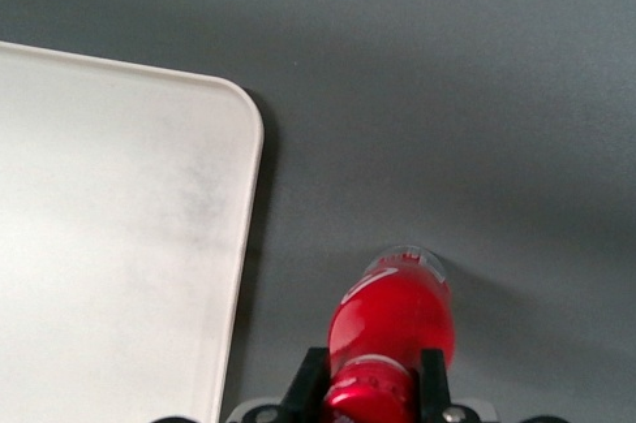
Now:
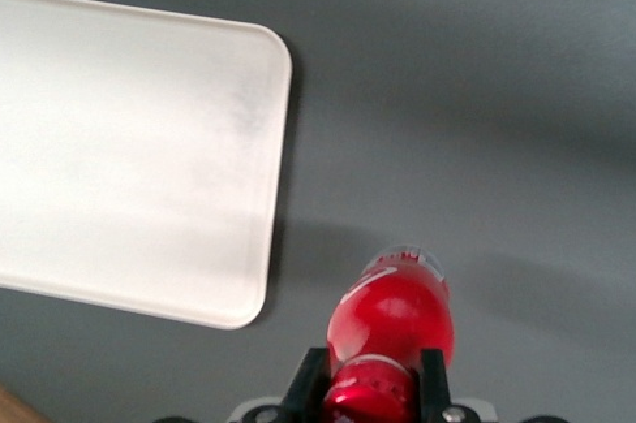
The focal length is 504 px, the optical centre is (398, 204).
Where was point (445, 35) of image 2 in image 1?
[472, 98]
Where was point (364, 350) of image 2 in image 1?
moved
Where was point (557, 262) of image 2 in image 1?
[629, 417]
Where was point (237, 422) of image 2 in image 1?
on the gripper
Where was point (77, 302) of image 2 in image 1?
out of view
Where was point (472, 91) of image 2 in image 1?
[509, 174]
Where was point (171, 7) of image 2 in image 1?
[112, 53]
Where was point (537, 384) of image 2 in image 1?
out of view
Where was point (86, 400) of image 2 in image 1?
out of view
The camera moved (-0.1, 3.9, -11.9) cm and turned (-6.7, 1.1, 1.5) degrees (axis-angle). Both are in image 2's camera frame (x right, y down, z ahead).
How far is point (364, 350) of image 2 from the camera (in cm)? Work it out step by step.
In image 1: it moved, so can't triangulate
Estimated depth ≈ 14.9 cm
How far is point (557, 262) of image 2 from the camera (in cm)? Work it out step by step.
In image 1: (629, 417)
Lens distortion: small
With the camera's turn undone = (629, 417) rotated by (6.7, -1.1, -1.5) degrees = (613, 343)
Shift in y = 343 - 262 = 81 px
Pixels from centre = 343 - 204 = 139 px
Depth = (focal length * move down - pixels from centre * move ahead) / shift = (504 * 3.9 - 139 * (-11.9)) / 81 = (1965.6 - (-1654.1)) / 81 = 3619.7 / 81 = 44.7 cm
